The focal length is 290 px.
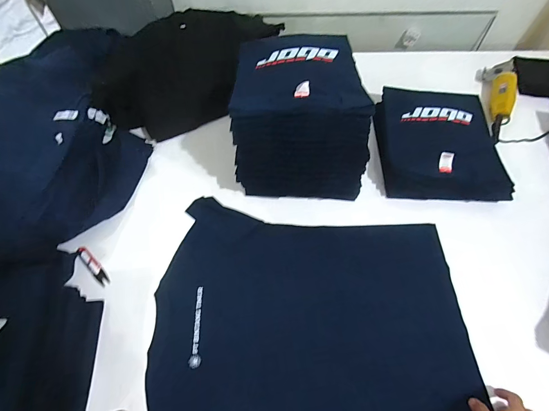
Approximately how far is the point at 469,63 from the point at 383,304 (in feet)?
3.12

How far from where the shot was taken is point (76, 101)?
2.631 ft

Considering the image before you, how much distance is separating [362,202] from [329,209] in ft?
0.29

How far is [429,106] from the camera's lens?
32.61 inches

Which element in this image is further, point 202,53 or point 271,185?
point 202,53

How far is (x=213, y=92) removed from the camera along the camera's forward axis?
3.085ft

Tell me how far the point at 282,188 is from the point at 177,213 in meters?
0.28

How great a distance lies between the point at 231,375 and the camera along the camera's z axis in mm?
588

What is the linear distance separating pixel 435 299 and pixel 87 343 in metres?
0.75

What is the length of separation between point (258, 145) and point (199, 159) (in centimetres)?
24.2

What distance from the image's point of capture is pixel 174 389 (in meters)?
0.56

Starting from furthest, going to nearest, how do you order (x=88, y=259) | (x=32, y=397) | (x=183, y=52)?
(x=183, y=52), (x=88, y=259), (x=32, y=397)

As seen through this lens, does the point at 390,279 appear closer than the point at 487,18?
Yes

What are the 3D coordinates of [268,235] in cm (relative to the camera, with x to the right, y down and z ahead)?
(-1.4, 7.5, 71.7)

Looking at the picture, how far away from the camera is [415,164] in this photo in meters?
0.88

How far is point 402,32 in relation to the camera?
117.6 centimetres

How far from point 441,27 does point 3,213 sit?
1.66m

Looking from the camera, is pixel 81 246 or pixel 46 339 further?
pixel 81 246

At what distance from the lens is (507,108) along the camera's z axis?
33.97 inches

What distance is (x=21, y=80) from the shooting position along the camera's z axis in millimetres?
812

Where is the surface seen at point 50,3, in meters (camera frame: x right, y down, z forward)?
(-0.712, -0.645, 0.922)

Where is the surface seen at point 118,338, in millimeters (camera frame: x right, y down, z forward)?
(-327, 279, 605)

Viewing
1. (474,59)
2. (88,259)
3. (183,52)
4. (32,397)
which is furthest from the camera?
(474,59)
